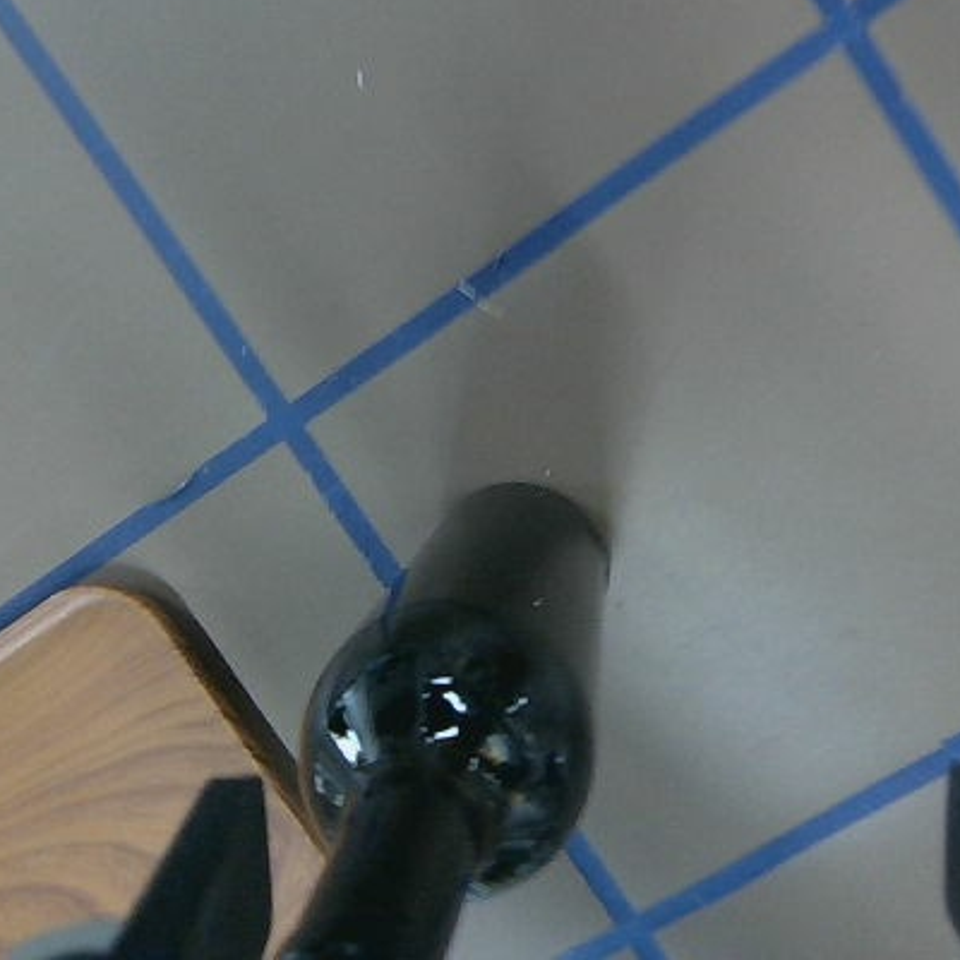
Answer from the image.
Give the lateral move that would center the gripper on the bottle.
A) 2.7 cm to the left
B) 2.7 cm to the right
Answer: A) 2.7 cm to the left
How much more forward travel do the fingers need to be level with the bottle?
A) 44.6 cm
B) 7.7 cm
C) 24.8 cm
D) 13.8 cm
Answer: B) 7.7 cm
